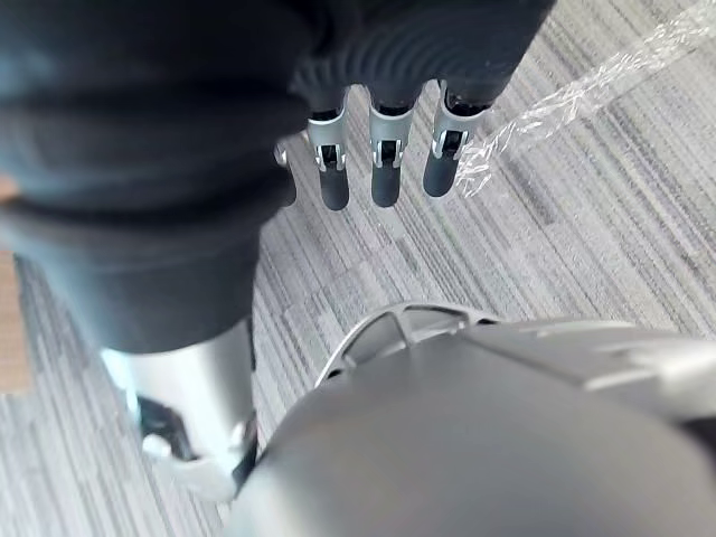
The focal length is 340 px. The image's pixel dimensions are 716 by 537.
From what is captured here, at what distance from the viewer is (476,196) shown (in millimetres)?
548

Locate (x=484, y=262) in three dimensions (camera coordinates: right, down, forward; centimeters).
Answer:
(21.8, -3.0, 54.0)

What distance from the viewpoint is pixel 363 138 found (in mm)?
630

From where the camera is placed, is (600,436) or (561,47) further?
(561,47)

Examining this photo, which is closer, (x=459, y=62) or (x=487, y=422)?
(x=459, y=62)

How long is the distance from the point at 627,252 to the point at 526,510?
20.89 inches

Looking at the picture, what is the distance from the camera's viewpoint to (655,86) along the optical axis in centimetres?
46.0

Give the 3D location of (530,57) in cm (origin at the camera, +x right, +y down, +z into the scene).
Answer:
(28.2, -34.3, 52.3)

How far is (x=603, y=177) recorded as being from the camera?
1.575ft

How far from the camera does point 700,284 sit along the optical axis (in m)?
0.43

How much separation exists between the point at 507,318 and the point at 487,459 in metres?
0.49

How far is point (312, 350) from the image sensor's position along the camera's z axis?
0.66 m

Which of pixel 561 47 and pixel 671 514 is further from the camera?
pixel 561 47

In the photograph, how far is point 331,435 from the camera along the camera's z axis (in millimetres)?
101

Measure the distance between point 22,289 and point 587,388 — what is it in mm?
1284

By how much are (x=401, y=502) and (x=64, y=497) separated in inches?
51.90

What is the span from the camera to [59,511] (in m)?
0.96

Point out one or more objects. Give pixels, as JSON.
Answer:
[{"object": "clear plastic strip", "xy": [583, 90]}]
